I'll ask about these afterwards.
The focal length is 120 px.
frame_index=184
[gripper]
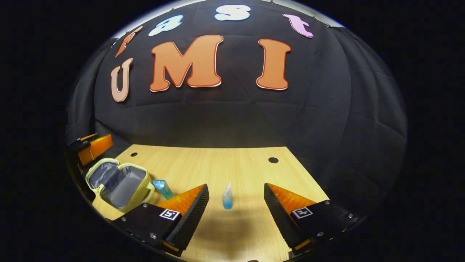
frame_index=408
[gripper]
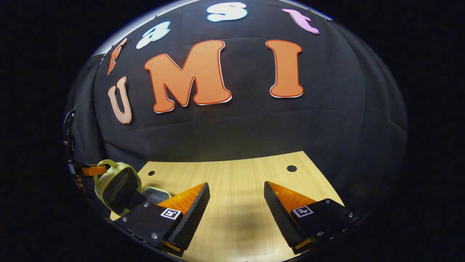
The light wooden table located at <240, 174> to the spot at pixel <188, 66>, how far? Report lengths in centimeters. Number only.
61.5
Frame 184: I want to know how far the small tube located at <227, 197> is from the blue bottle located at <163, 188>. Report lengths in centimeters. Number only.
18.2
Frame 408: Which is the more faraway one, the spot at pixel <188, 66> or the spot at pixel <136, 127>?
spot at pixel <136, 127>
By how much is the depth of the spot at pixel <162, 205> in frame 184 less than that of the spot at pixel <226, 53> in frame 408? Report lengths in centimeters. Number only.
26.5
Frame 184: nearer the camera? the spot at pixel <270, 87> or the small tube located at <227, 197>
small tube located at <227, 197>
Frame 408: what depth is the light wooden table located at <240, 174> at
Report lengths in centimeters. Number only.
56.8
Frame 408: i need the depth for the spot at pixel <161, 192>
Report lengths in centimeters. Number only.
39.3
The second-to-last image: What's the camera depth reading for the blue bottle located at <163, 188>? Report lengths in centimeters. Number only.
24.1
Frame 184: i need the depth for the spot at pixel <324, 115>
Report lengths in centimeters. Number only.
55.6
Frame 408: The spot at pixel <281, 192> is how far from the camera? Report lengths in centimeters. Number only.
10.8
